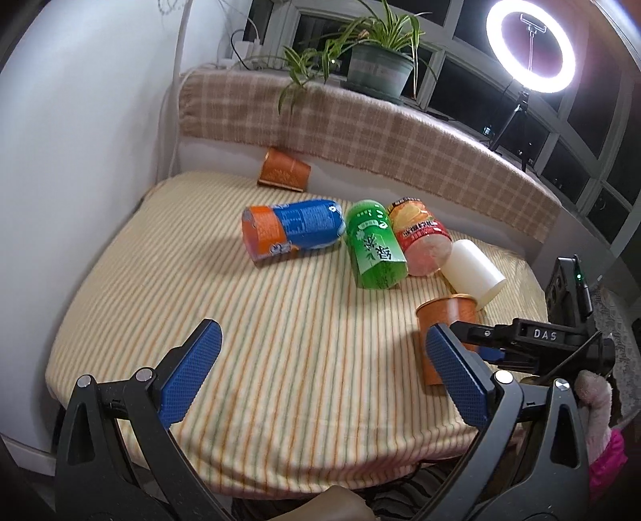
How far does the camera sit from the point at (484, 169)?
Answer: About 0.397 m
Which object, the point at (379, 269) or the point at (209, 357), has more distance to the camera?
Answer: The point at (379, 269)
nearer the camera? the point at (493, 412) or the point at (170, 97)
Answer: The point at (493, 412)
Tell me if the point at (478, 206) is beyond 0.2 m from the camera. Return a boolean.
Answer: True
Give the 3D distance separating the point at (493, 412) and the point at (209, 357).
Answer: About 0.109 m
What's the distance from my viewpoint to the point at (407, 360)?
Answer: About 0.239 m
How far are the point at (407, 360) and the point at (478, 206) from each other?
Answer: About 0.393 m
